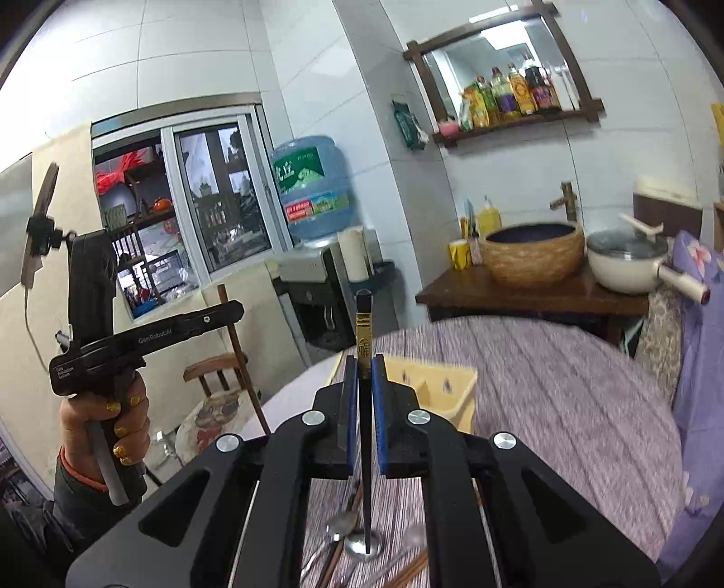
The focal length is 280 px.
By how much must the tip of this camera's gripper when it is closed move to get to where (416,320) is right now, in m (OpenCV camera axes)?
(0.217, 0.079, 0.977)

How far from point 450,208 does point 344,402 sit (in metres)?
1.221

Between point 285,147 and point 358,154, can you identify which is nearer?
point 285,147

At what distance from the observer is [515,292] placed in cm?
74.2

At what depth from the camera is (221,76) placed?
0.853 metres

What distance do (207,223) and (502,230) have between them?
46.00 inches

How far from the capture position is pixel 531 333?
529mm

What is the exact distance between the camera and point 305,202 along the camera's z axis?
92.1 centimetres

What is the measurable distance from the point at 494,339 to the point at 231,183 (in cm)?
114.6

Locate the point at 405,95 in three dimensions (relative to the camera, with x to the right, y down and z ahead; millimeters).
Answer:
(179, -828, 952)

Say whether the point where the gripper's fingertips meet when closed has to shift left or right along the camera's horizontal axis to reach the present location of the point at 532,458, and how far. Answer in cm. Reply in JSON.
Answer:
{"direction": "right", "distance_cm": 4.3}

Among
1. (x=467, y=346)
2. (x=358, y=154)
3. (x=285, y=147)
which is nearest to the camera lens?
(x=467, y=346)

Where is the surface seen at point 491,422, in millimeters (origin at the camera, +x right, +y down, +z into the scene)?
(196, 198, 359)

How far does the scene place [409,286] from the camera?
1061mm

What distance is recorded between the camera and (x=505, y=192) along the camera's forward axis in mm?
1003

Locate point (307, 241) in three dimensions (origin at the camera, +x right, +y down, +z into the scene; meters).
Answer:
(-0.212, -0.193, 1.043)

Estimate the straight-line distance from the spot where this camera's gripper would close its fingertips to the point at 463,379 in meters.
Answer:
0.195

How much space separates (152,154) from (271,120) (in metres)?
0.573

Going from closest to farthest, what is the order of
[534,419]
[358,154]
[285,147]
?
[534,419], [285,147], [358,154]

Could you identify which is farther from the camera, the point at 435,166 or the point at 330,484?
the point at 435,166

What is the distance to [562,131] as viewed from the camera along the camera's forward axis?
0.717 meters

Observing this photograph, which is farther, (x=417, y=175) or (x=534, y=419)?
(x=417, y=175)

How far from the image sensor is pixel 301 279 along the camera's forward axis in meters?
1.013

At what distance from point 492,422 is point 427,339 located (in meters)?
0.313

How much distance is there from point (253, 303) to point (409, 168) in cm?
80.3

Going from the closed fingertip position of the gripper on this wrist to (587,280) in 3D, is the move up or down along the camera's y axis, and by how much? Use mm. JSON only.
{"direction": "up", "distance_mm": 73}

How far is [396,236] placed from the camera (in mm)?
1009
